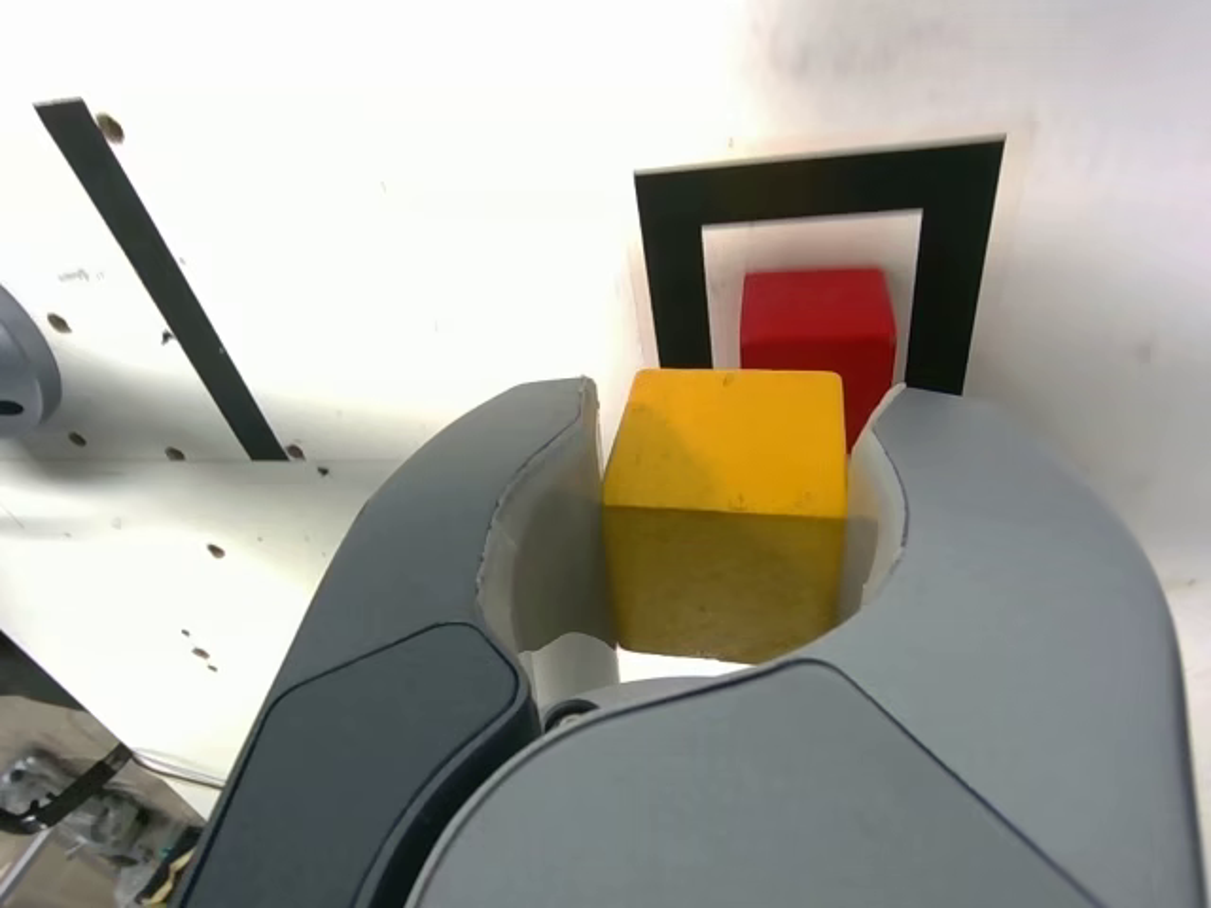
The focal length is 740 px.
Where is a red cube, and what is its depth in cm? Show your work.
Position in the image: (805, 320)
Endpoints: (740, 358), (894, 358)
Size in pixels = 894 - 740 = 154 px
Real size ≈ 3.9 cm
Distance from the camera = focal length * real size / size in pixels = 740 * 3.9 / 154 = 18.7 cm
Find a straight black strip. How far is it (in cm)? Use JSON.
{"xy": [69, 123], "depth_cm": 23.7}
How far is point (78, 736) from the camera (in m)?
2.593
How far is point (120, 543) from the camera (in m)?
0.394
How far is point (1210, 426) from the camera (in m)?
0.228
